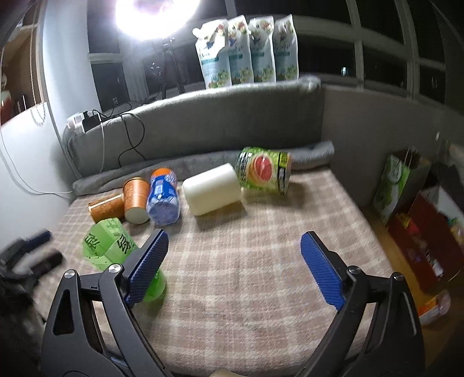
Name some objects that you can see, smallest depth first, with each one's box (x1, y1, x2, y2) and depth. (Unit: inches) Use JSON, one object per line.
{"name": "clear plastic bottle", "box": [146, 168, 180, 226], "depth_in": 11.4}
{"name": "white cylinder", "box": [182, 163, 242, 216], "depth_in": 11.8}
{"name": "green snack canister", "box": [235, 147, 291, 195], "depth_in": 12.3}
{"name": "orange paper cup", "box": [88, 194, 124, 223], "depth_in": 12.5}
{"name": "orange paper cup", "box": [123, 177, 150, 224], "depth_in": 13.0}
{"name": "white refill pouch", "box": [273, 14, 299, 81], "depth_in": 14.9}
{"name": "gray cushion", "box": [67, 78, 324, 177], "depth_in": 15.2}
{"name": "white refill pouch", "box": [192, 19, 232, 88], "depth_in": 15.5}
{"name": "white refill pouch", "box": [228, 15, 254, 85], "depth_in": 16.1}
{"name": "white refill pouch", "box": [249, 16, 276, 82], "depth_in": 17.6}

